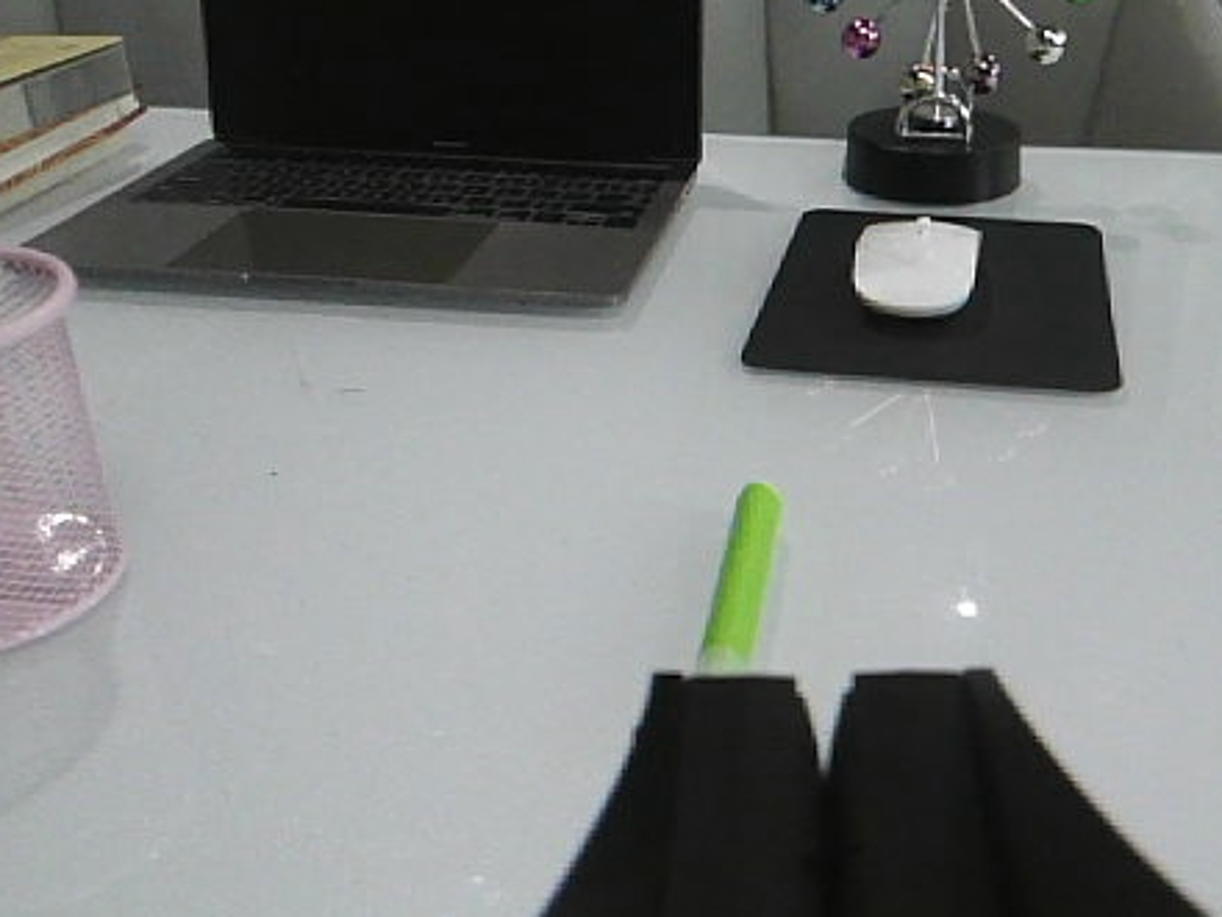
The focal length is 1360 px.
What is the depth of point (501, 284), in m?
0.645
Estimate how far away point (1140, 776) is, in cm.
37.0
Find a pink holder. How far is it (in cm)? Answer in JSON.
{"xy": [18, 515], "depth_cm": 40.5}
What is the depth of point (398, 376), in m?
0.577
